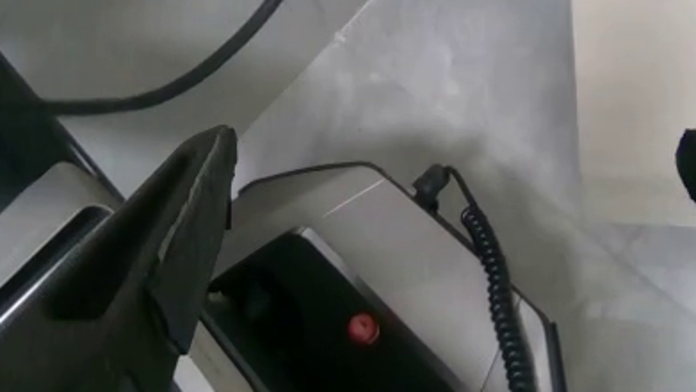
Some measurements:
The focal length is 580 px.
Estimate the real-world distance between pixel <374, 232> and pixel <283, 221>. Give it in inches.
4.9 inches.

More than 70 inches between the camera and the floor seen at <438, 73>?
No.

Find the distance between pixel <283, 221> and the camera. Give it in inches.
30.1 inches.

